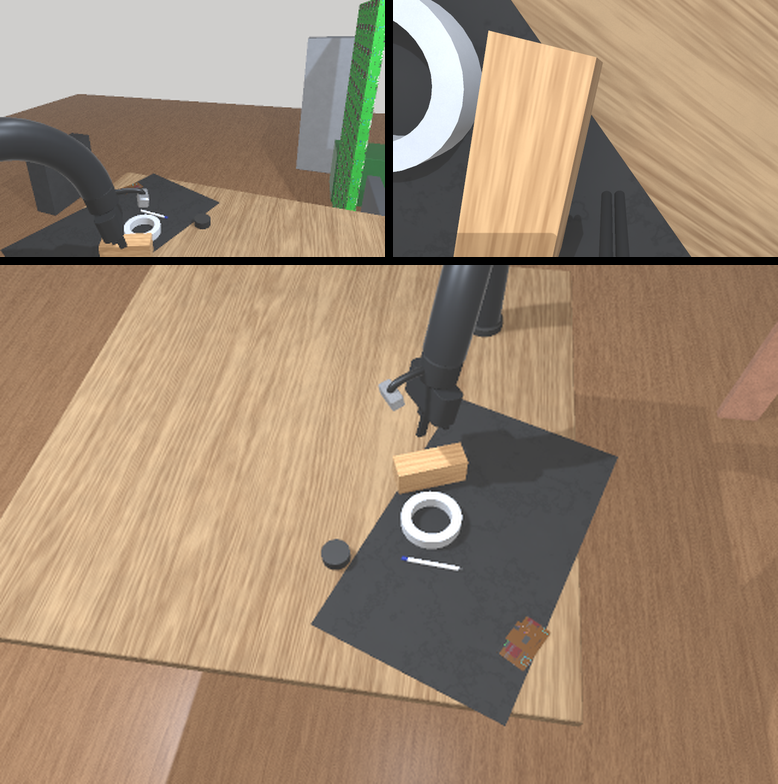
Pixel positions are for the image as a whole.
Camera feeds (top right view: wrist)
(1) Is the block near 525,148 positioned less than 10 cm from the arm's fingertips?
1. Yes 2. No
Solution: 1. Yes
